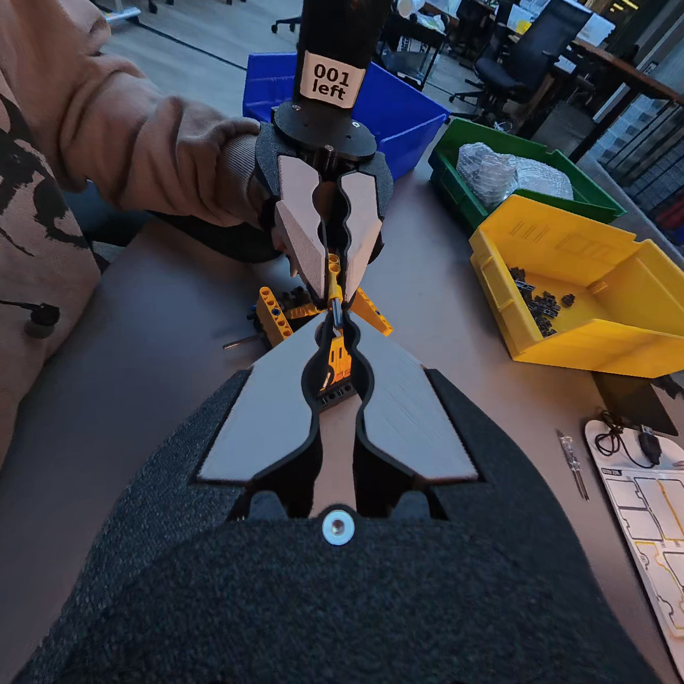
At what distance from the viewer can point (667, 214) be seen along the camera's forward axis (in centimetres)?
359.1

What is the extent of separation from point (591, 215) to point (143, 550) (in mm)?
689

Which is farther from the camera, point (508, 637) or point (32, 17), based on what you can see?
point (32, 17)

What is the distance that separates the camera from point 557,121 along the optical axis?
4.296 meters

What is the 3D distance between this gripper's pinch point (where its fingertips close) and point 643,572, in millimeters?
352

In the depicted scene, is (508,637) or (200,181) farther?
(200,181)

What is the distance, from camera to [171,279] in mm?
272

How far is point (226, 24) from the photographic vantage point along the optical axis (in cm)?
272.5

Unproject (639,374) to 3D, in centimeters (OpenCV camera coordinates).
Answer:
(42.2, 4.6, 40.7)

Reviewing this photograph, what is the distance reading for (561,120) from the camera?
4.365 meters

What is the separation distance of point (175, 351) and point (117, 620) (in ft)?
0.737

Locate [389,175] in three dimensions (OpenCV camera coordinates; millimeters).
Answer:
(33, -117, 201)

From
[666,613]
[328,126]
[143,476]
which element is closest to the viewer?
[143,476]

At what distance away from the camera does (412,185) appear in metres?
0.541

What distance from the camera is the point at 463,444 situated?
71mm

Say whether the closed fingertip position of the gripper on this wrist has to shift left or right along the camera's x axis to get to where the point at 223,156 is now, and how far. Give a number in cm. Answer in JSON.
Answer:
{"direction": "left", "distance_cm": 10.3}

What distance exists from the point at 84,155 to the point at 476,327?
0.448 meters

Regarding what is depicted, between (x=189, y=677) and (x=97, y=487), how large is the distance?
19.7cm

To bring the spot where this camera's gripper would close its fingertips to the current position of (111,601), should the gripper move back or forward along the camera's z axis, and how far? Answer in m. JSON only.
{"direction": "back", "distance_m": 0.107}

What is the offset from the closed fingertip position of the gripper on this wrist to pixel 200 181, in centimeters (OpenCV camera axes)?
(-12.8, -13.1, 10.7)

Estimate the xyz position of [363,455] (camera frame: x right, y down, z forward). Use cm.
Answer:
(0.6, 2.9, 7.4)

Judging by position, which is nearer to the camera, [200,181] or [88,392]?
[88,392]

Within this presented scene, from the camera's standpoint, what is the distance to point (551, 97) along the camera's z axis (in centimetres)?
298.7

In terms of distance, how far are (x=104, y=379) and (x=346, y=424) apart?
186 mm

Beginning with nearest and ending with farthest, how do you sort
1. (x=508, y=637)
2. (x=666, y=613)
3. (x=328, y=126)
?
(x=508, y=637) < (x=328, y=126) < (x=666, y=613)

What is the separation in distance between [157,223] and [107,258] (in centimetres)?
6.0

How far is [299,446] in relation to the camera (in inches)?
2.76
